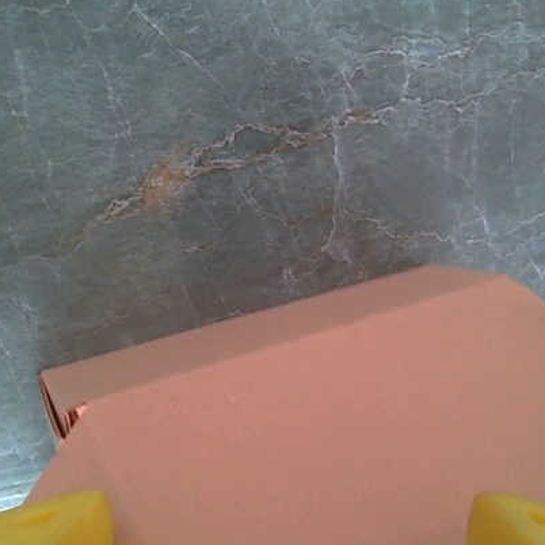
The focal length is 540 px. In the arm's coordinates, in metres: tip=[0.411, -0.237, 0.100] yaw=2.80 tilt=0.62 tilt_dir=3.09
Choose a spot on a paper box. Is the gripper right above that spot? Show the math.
Paper box: at (293, 458)
Going straight down, the gripper lands at: (241, 472)
Offset right in the picture ≈ 0.012 m
Offset up in the picture ≈ -0.002 m
Picture right, in the arm's axes = (cos(yaw), sin(yaw)) = (cos(2.80), sin(2.80)) = (-0.942, 0.335)
Picture up, in the arm's axes = (-sin(yaw), cos(yaw)) = (-0.335, -0.942)
Move = offset right × picture right + offset up × picture up = 0.012 × (-0.942, 0.335) + (-0.002) × (-0.335, -0.942) = (-0.011, 0.006) m
New position = tip + move = (0.411, -0.237) + (-0.011, 0.006) = (0.400, -0.231) m
Distance to move = √((-0.011)² + 0.006²) = 0.013 m
Lined up (within 0.02 m)? 0.013 < 0.02, so yes
